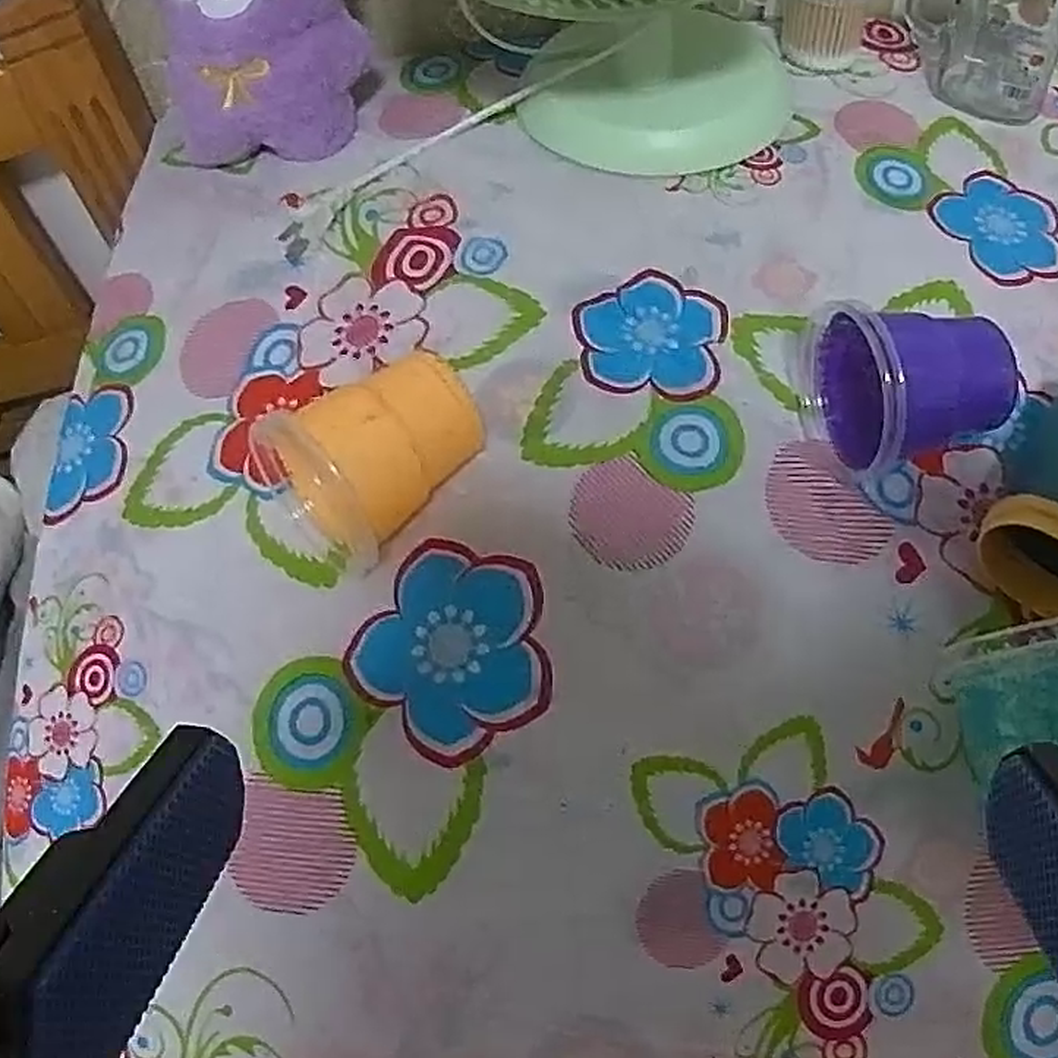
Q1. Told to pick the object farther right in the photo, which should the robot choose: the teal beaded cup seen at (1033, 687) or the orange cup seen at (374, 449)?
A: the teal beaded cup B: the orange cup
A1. A

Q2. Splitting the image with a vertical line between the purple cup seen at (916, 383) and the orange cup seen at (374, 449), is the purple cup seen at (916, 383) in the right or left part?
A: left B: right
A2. B

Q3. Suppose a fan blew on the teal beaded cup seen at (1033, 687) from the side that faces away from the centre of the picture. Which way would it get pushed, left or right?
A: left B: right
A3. A

